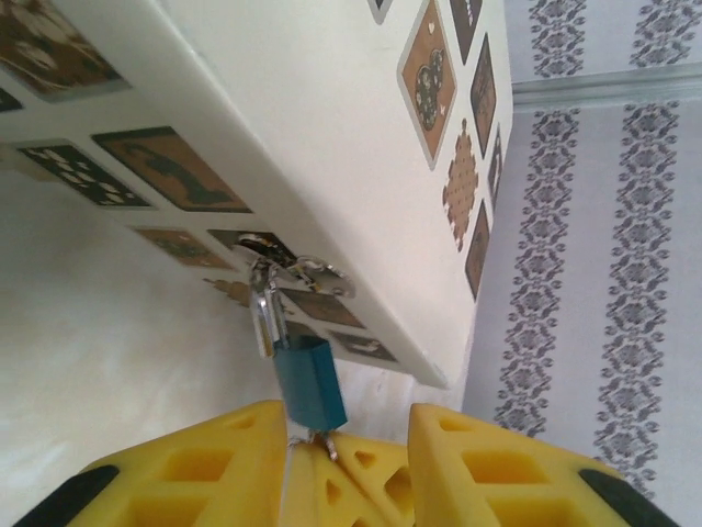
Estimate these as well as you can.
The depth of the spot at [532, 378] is 25.2 in.
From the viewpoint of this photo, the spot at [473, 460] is 2.8 in away.
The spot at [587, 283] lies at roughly 25.4 in from the camera.
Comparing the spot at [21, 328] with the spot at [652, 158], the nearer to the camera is the spot at [21, 328].
